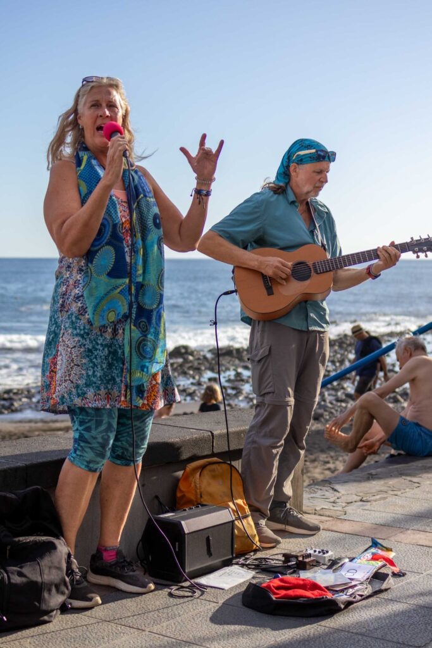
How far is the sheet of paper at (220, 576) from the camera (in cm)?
373.0
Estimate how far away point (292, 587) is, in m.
3.363
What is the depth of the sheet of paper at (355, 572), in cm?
363.3
